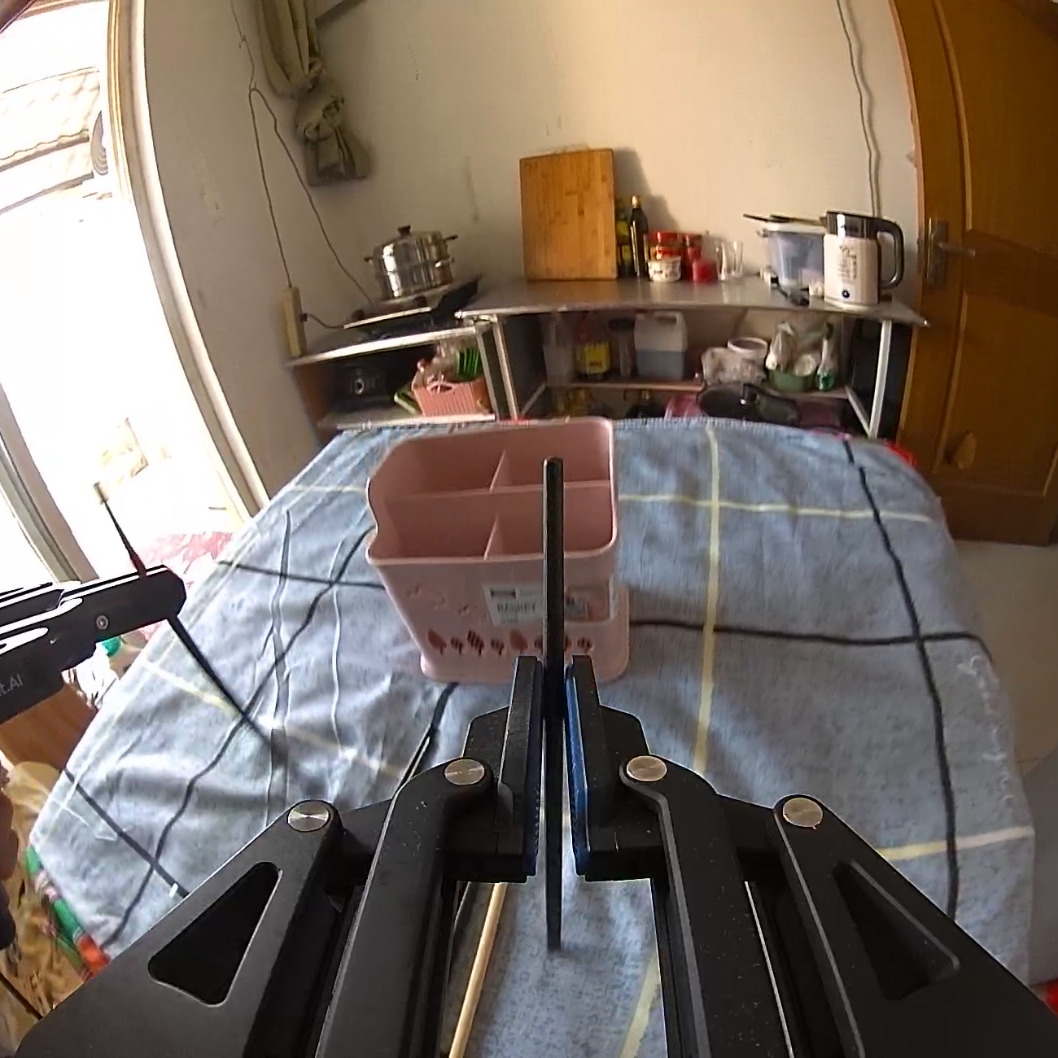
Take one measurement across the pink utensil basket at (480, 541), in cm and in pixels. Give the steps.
Real span ~ 17.1 cm
Opposite edges: (484, 428), (507, 681)
Span in the image = sqrt((507 - 484)**2 + (681 - 428)**2) = 254 px
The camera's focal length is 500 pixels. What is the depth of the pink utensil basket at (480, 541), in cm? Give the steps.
Distance from the camera = focal length * real span / span in the image = 500 * 17.1 / 254 = 33.7 cm
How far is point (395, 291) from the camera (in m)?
1.348
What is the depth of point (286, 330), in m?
1.381
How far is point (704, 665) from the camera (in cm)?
31.6
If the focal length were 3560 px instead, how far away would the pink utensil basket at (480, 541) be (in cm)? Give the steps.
Distance from the camera = focal length * real span / span in the image = 3560 * 17.1 / 254 = 239.7 cm
